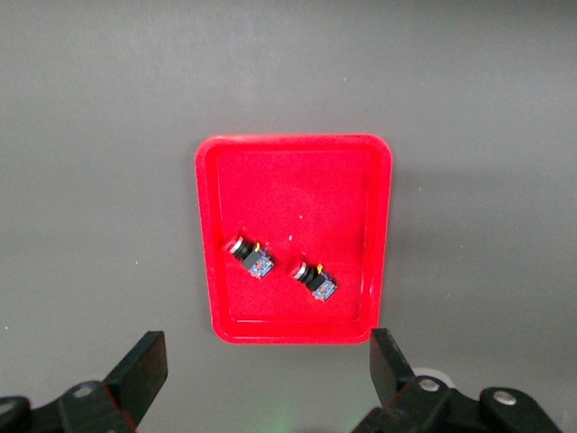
Input: Estimate the real-world distance between point <102, 69> and point <221, 69>. Measure in cm.
Output: ~16.0 centimeters.
Input: Point <458, 242> or point <221, 69>, farther from camera?
Output: Point <458, 242>.
Input: distance camera point <169, 237>
Measure in cm.
Output: ~54.3 centimeters.
Input: the camera and point <102, 69> less than 70 centimeters apart?
Output: Yes.
Input: Tell me if point <176, 170> is farther away than point <138, 388>.
Output: Yes.
Input: How much is the distance from point <176, 170> to point <169, 237> (cm)?
Output: ~10.9 centimeters.
Input: I'd like to know the distance between point <138, 388> and point <458, 242>. Measure in cm.
Output: ~51.7 centimeters.
Input: Work out how far point <397, 169> is from the camera's viewpoint. Measure in cm.
Output: ~50.0 centimeters.
